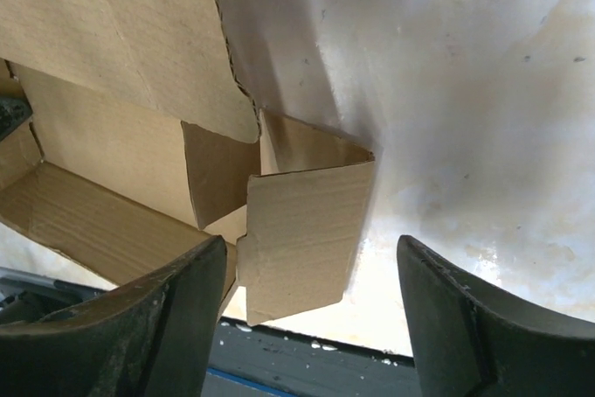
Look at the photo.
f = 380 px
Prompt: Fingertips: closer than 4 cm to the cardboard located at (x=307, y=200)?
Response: yes

